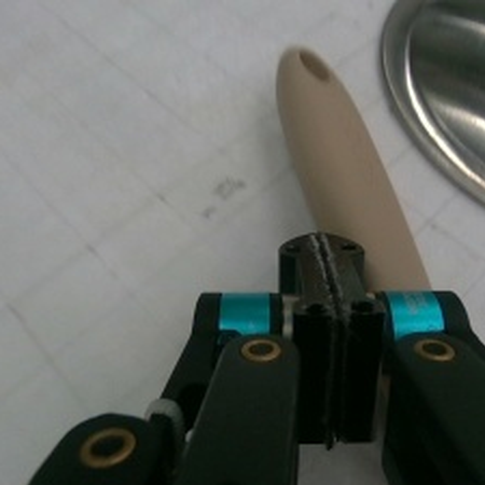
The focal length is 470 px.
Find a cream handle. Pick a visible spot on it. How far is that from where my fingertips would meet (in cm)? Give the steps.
Where the fingertips would meet: at (306, 285), depth ~ 11.2 cm
Cream handle: at (348, 188), depth ~ 10.0 cm
Ahead = object depth - fingertip depth = 10.0 - 11.2 = -1.2 cm
Right of the fingertips ~ 0.8 cm
Down from the fingertips ~ -2.1 cm
Distance = sqrt(ahead**2 + right**2 + down**2) = sqrt((-1.2)**2 + 0.8**2 + (-2.1)**2) = 2.5 cm
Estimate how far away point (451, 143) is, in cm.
13.5
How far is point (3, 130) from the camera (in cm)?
14.8
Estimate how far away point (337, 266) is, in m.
0.08
